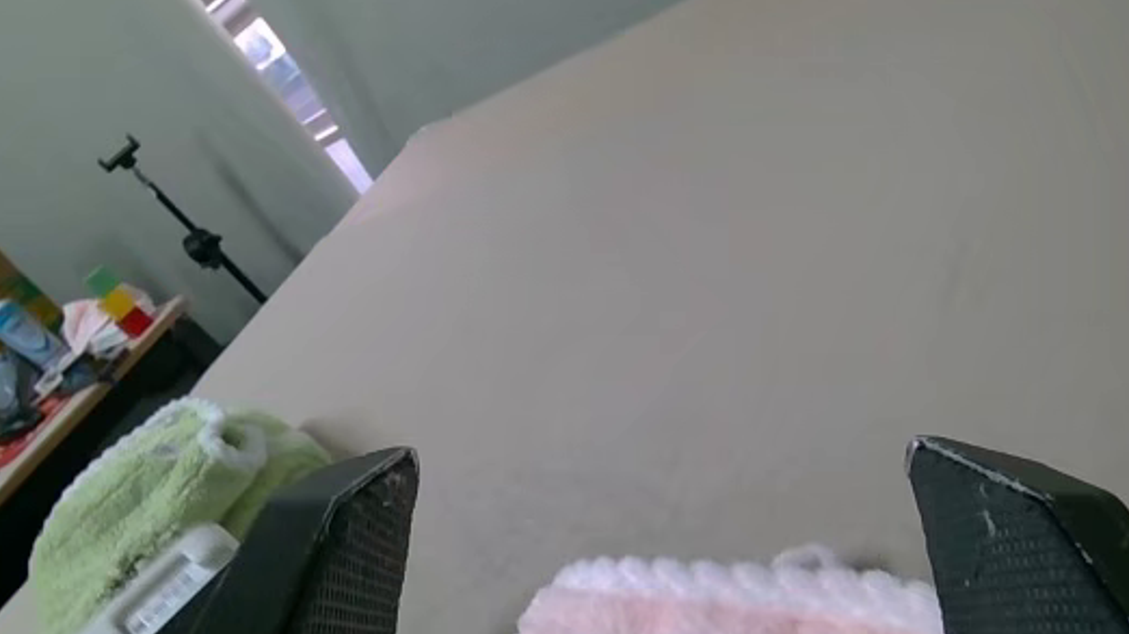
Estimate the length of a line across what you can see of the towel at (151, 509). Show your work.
Actual size ~ 15.6 cm
Opposite edges: (35, 600), (271, 417)
Size in the image = sqrt((271 - 35)**2 + (600 - 417)**2) = 299 px
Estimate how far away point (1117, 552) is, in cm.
7.0
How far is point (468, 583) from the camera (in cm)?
31.0
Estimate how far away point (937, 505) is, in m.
0.099
